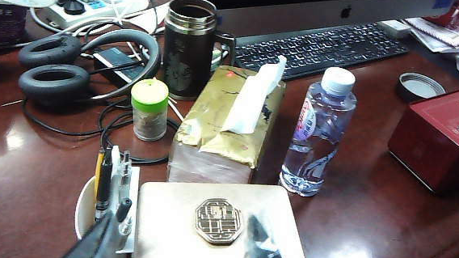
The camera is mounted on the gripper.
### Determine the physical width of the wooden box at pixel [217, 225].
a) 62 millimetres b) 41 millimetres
b)

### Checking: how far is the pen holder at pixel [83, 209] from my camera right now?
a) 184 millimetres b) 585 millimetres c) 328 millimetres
c)

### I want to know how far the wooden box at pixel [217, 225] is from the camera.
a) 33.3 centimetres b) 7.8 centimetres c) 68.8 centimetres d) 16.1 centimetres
a)

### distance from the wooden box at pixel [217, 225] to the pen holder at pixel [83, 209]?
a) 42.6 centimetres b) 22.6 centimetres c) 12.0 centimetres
c)

